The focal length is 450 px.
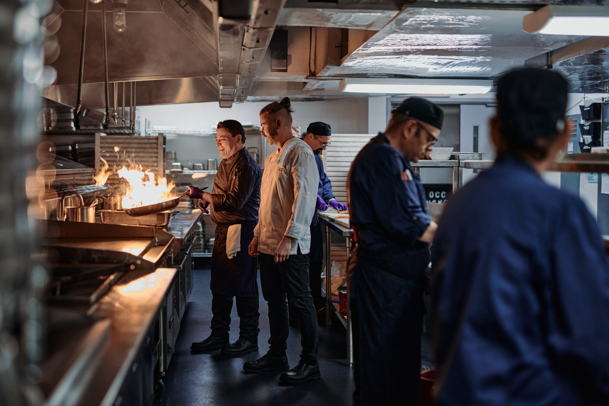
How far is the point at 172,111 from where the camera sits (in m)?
6.57

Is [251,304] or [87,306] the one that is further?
[251,304]

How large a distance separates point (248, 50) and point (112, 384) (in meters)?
2.04

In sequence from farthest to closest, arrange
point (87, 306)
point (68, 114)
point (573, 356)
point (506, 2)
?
point (68, 114) → point (506, 2) → point (87, 306) → point (573, 356)

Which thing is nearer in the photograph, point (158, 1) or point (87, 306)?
point (87, 306)

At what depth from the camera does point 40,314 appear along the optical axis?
0.77 meters

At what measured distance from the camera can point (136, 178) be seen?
12.8 ft

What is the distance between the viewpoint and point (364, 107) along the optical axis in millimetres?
6738

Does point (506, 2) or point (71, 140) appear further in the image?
point (71, 140)

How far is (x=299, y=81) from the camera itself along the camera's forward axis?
497 cm

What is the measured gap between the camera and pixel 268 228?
2840 millimetres

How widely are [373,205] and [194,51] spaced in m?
2.33

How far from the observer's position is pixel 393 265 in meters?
1.92

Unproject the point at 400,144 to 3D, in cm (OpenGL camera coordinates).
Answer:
(43, 26, -201)

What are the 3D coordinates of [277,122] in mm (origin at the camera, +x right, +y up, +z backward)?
(-178, 527, -2918)

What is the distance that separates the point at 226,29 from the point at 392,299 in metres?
1.40

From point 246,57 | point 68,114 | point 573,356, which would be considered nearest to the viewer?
point 573,356

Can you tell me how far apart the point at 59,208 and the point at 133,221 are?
47 centimetres

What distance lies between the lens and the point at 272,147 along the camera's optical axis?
276 inches

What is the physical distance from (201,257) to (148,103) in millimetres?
2311

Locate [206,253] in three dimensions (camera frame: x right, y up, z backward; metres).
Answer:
(-1.37, -0.71, -6.25)

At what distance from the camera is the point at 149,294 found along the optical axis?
1.54 m

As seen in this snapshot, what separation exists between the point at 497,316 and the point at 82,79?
2.81 m
